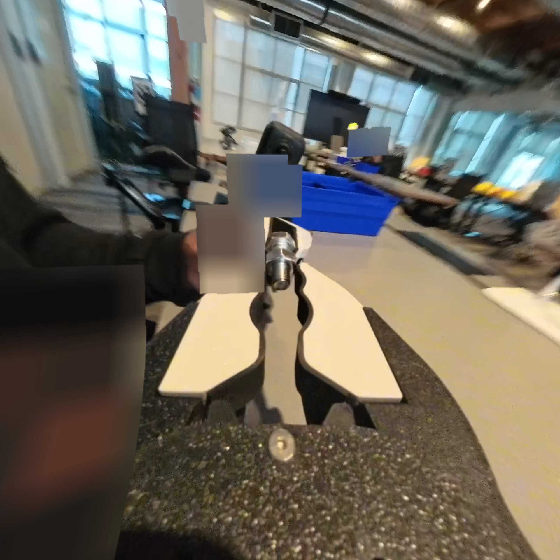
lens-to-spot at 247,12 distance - 4.76m.
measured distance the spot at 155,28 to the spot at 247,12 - 2.06m.
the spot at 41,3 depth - 2.34m.
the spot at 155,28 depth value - 3.92m.
